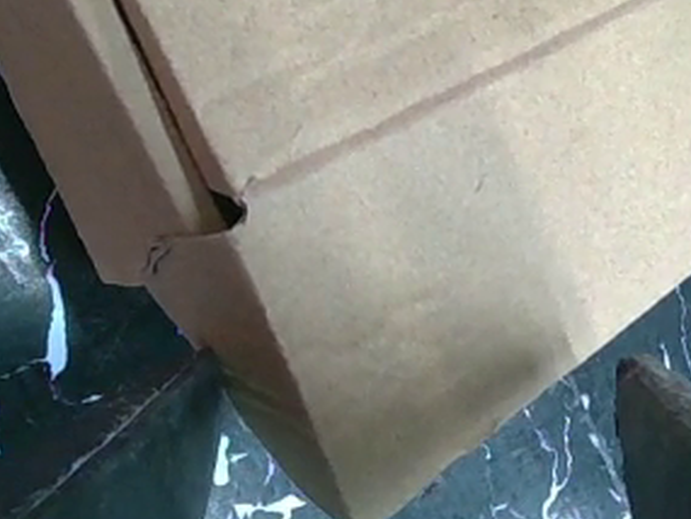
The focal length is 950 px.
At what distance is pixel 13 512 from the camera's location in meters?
0.09

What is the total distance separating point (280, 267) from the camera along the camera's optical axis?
123mm

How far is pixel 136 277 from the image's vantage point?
0.501ft

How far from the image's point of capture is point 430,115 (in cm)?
13.7

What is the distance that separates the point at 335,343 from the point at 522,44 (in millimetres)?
56

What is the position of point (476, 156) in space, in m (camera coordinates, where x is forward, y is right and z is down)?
(0.140, 0.020, -0.015)

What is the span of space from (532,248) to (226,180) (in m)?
0.05

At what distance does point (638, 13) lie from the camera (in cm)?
16.0

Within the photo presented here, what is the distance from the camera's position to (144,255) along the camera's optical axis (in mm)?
143

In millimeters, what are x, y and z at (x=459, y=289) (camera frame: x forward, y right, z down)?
(139, 17, 4)

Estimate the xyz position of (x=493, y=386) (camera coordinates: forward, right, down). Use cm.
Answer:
(14.4, 2.3, 2.0)

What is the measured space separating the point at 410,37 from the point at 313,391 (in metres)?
0.05

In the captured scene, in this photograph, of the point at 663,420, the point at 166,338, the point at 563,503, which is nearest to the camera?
the point at 663,420

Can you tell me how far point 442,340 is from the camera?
13.8cm

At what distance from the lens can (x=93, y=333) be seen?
0.18 metres

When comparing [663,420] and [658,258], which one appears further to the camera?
[658,258]

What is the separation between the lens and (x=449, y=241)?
0.14 metres

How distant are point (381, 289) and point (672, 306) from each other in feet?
0.49

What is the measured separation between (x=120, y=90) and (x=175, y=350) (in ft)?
0.25

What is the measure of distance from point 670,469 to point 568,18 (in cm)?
7.6

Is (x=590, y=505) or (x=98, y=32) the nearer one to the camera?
(x=98, y=32)

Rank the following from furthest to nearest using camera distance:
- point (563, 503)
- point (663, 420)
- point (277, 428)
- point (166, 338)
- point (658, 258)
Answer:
point (563, 503)
point (166, 338)
point (658, 258)
point (277, 428)
point (663, 420)
